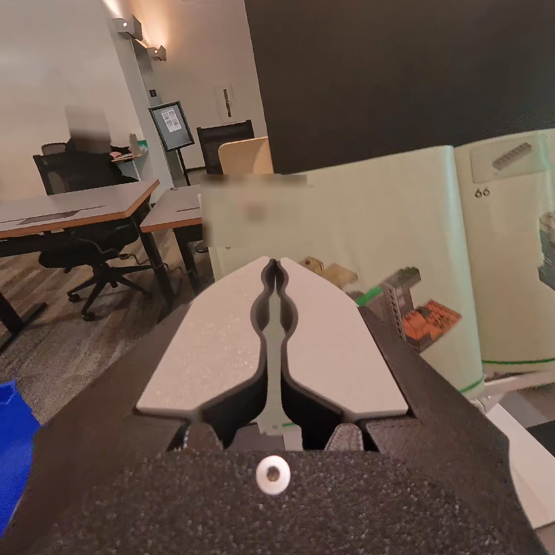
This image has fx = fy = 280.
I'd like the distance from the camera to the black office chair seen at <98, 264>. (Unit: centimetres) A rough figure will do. Roughly 193 cm.
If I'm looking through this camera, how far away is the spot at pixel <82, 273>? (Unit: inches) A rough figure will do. Roughly 102 in.
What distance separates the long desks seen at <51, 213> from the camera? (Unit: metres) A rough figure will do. Roughly 1.44 m.
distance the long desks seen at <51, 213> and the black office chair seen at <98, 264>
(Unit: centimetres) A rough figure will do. Roughly 54 cm.
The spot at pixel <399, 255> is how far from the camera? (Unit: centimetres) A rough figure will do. Roughly 20 cm.
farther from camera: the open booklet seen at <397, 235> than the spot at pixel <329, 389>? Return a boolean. True
